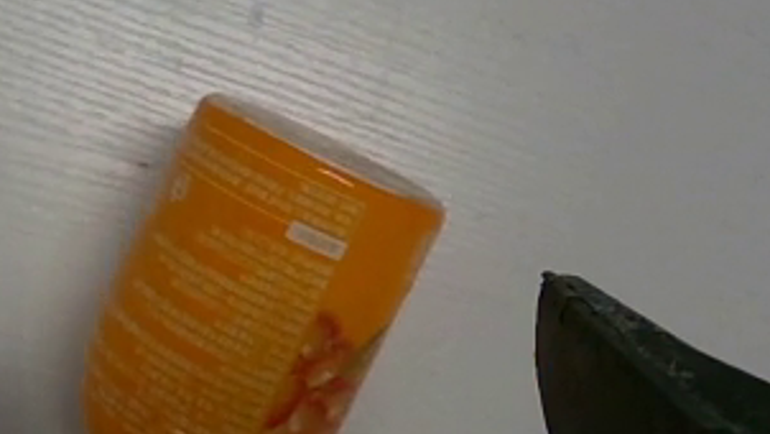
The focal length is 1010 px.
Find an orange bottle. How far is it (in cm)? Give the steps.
Location: (271, 264)
Edges: (103, 316), (334, 430)
Apparent size = sqrt((334 - 103)**2 + (430 - 316)**2) = 258 px
Actual size ~ 5.7 cm
Depth = focal length * actual size / apparent size = 1010 * 5.7 / 258 = 22.3 cm
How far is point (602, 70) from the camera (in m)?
0.302
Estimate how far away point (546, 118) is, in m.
0.297
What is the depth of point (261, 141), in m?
0.210
